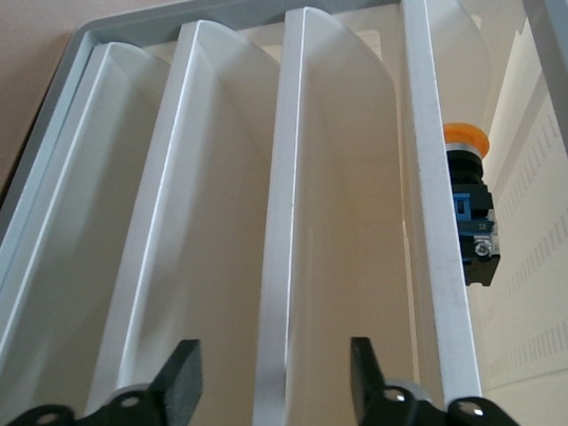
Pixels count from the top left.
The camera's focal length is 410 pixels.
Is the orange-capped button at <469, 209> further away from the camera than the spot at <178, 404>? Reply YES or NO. YES
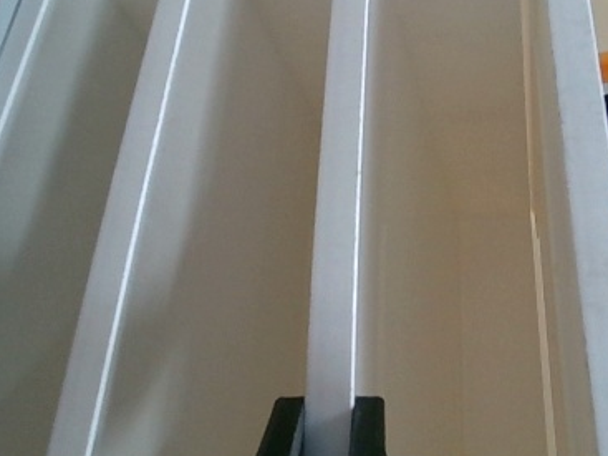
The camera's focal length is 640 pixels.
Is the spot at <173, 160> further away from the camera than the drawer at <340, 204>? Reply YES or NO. YES
